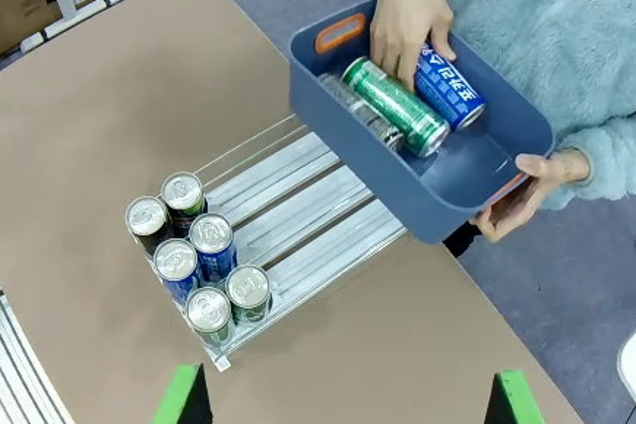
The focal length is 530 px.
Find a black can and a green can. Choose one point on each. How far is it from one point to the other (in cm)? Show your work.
Black can: pixel (146, 217), depth ≈ 61.9 cm
Green can: pixel (423, 129), depth ≈ 57.5 cm
Difference across the image ≈ 34.4 cm
Depth difference = 61.9 - 57.5 = 4.4 cm
Straight-line distance = sqrt(difference across the image^2 + depth difference^2) = sqrt(34.4^2 + 4.4^2) = 34.7 cm
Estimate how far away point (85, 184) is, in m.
0.753
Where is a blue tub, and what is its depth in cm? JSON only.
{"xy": [510, 119], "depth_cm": 61.0}
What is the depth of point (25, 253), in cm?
70.1
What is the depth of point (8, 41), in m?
1.729
